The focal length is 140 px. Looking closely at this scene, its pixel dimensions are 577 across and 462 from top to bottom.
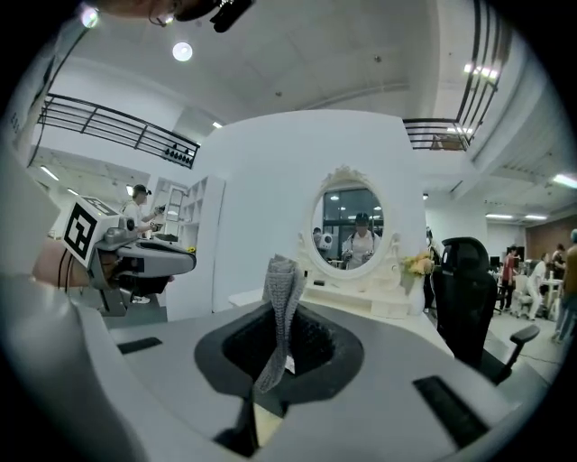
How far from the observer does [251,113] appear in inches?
152.74

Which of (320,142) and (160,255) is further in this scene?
(320,142)

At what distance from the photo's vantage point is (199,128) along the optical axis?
342.8 cm

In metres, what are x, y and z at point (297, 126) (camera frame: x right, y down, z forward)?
(0.106, -1.051, 1.150)

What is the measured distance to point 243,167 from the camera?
4.927 feet

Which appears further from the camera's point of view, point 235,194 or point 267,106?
point 267,106

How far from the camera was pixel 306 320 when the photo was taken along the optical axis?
7.9 cm

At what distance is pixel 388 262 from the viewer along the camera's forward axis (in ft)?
2.005

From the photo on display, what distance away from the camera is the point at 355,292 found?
0.630 meters

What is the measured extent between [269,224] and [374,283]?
86.0cm

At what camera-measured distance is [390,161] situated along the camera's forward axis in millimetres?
670

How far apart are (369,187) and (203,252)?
175.7 cm

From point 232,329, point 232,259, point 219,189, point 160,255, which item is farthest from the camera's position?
point 219,189

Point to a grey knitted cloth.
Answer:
[279, 276]

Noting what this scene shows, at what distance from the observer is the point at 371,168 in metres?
0.729

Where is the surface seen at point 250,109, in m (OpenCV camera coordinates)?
(-1.267, -4.334, 3.749)

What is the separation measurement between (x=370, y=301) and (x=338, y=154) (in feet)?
3.094

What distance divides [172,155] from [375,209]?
4384 mm
